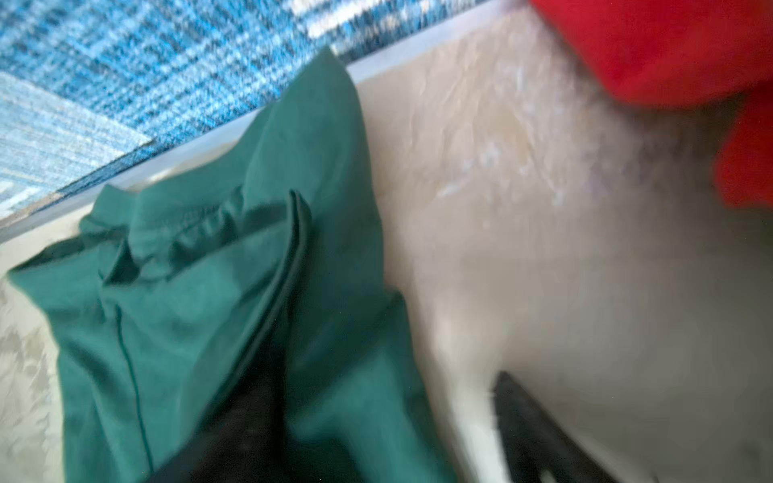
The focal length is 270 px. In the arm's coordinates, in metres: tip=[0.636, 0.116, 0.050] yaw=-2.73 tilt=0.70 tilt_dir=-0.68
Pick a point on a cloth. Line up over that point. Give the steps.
Cloth: at (201, 292)
Spot straight below the gripper: (396, 374)
Offset right in the picture ≈ -0.072 m
Offset up in the picture ≈ 0.033 m
Picture right, in the arm's axes = (cos(yaw), sin(yaw)) = (cos(-2.73), sin(-2.73)) = (-0.916, -0.400)
Picture up, in the arm's axes = (-sin(yaw), cos(yaw)) = (0.400, -0.916)
Move = offset right · picture right + offset up · picture up = -0.072 · (-0.916, -0.400) + 0.033 · (0.400, -0.916) = (0.079, -0.001) m
New position = tip + move = (0.636, 0.116) + (0.079, -0.001) = (0.715, 0.115) m
Length of the move = √(0.079² + (-0.001)²) = 0.079 m
Lined up already (within 0.02 m)? 0.079 ≥ 0.02, so no
